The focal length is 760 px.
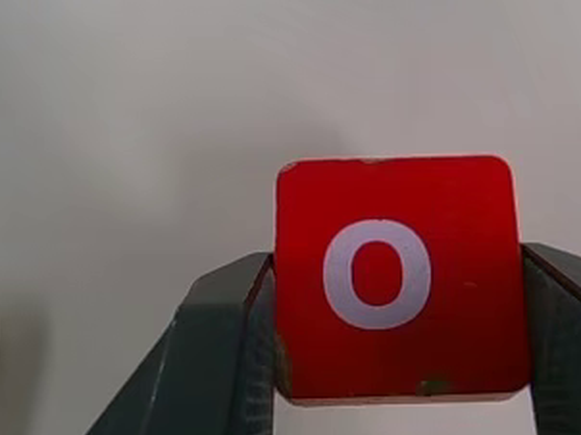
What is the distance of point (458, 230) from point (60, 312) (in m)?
0.082

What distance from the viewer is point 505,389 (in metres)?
0.091

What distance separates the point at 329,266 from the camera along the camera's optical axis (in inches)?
3.85

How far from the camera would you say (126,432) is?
0.224ft

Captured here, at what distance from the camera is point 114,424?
0.070 m

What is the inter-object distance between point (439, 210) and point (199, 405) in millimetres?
44

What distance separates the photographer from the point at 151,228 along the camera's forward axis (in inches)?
5.84

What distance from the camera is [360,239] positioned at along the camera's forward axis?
0.321ft

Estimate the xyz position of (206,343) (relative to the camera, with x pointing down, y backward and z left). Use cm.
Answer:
(1.2, -7.4, 0.8)

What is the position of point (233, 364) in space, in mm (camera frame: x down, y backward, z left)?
(14, -71, 5)

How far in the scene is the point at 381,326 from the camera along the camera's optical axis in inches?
3.71

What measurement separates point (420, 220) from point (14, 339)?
8.5cm

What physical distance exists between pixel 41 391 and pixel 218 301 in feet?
0.241

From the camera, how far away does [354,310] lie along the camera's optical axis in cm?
9.5

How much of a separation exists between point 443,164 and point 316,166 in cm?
1.7

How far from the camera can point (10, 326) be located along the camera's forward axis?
0.145 metres

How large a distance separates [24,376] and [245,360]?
8.4cm

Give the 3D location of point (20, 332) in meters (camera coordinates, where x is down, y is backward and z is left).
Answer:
(0.021, -0.145, 0.050)
